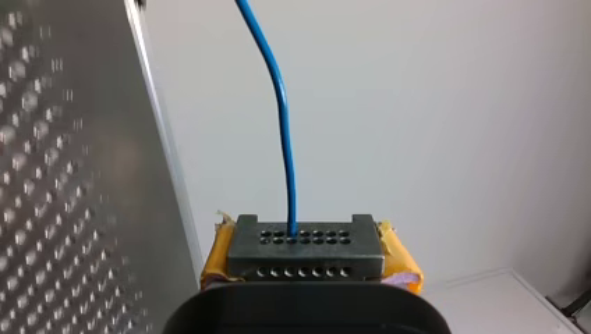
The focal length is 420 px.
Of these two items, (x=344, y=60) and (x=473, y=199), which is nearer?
(x=344, y=60)

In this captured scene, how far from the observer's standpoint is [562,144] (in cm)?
133.3

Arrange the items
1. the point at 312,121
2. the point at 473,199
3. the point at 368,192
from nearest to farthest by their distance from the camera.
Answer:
the point at 312,121 → the point at 368,192 → the point at 473,199

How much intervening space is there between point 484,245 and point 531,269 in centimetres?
28.5

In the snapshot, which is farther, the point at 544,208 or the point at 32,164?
the point at 544,208

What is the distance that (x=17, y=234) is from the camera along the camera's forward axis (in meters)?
0.30

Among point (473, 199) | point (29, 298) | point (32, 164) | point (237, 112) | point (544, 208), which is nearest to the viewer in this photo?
point (32, 164)

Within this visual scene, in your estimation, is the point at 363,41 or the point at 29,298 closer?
the point at 29,298

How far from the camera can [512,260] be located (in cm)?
153.2

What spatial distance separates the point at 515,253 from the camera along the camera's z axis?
1.52 meters

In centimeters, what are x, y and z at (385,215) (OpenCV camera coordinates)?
(27.0, 11.1, 128.5)

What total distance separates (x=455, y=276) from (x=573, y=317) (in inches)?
20.03

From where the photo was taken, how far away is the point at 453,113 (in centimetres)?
117.3

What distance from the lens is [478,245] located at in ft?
4.76

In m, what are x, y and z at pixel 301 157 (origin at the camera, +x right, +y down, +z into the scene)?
(0.012, -0.055, 1.112)

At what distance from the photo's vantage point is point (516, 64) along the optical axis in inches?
45.37

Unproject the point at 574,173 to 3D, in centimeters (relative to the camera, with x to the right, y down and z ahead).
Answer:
(92.6, -1.8, 140.5)

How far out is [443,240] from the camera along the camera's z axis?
1.40 metres

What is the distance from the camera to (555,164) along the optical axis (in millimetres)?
1365

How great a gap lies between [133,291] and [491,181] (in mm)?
1232

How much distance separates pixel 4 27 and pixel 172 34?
65.8cm

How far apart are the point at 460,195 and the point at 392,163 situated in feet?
0.95

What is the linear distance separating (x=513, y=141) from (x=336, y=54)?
651 mm
